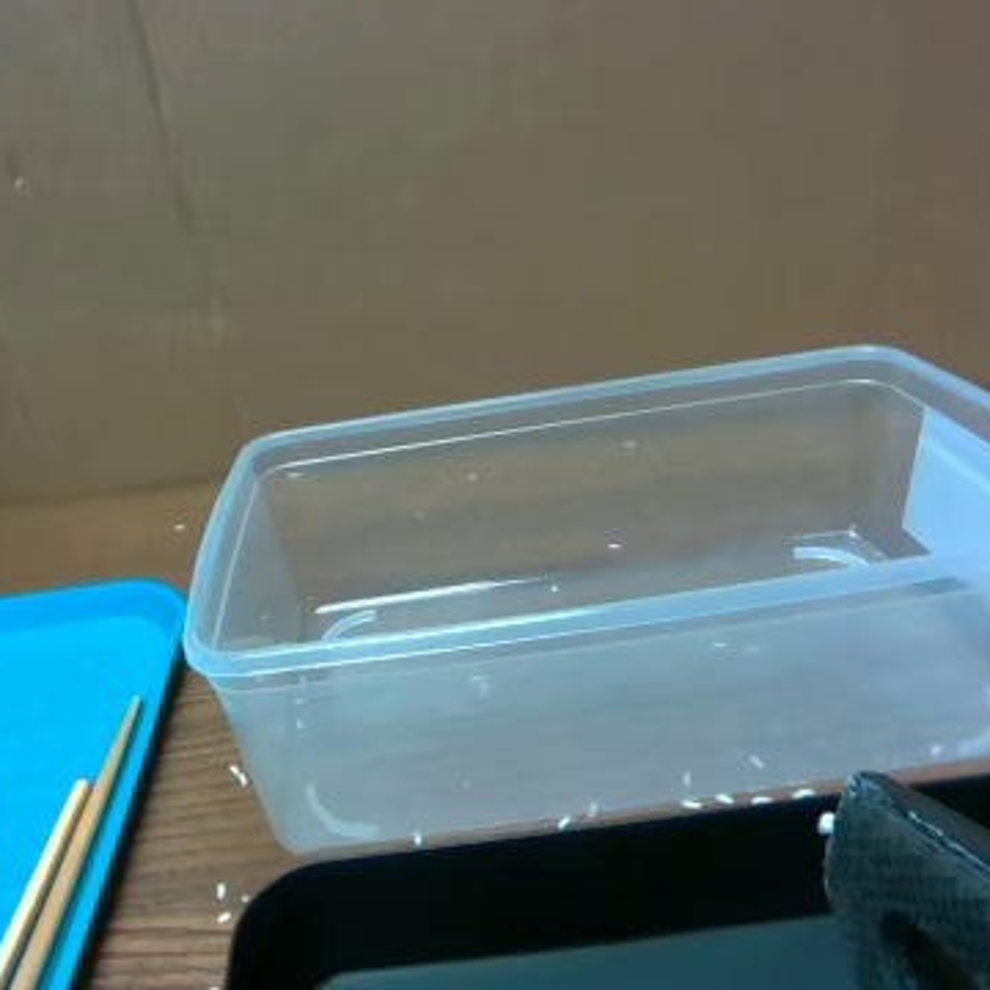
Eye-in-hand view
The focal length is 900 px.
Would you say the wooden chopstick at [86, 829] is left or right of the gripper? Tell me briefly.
left
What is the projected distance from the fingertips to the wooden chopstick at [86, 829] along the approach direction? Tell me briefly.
Roughly 7.3 in.
